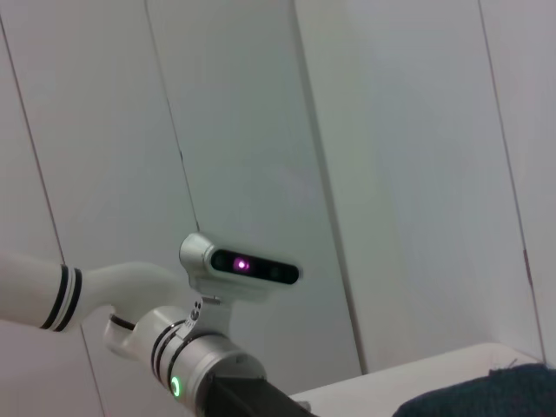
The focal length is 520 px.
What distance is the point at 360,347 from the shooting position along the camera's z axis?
1469 mm

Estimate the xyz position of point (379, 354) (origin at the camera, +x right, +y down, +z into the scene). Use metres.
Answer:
(0.235, 0.354, 1.303)

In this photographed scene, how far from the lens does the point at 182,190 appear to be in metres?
1.435

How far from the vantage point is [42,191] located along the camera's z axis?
55.99 inches

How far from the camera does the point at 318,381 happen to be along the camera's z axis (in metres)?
1.508

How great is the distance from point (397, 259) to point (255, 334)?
614 mm

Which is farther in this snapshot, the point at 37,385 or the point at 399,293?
the point at 37,385

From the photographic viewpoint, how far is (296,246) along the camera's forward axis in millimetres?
1461

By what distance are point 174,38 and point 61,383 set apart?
1006mm

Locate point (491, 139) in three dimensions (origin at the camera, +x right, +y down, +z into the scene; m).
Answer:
(0.254, -0.087, 0.649)

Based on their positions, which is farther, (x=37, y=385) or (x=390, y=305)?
(x=37, y=385)

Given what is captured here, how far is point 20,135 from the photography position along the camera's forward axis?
1403mm

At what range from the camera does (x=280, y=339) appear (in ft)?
4.897

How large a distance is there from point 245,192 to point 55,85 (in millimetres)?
569

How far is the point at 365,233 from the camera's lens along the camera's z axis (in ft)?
3.856

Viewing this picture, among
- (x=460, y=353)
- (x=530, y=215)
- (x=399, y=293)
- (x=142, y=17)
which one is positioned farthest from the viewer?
(x=142, y=17)

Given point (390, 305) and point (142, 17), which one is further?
point (142, 17)

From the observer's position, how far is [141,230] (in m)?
1.443

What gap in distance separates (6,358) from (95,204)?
0.507 meters

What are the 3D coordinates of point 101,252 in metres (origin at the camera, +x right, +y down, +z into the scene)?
(-0.500, 0.115, 1.446)

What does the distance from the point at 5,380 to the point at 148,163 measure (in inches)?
28.94

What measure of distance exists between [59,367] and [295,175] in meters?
0.856

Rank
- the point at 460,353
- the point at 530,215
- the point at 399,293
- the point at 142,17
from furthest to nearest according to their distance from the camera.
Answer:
1. the point at 142,17
2. the point at 399,293
3. the point at 460,353
4. the point at 530,215
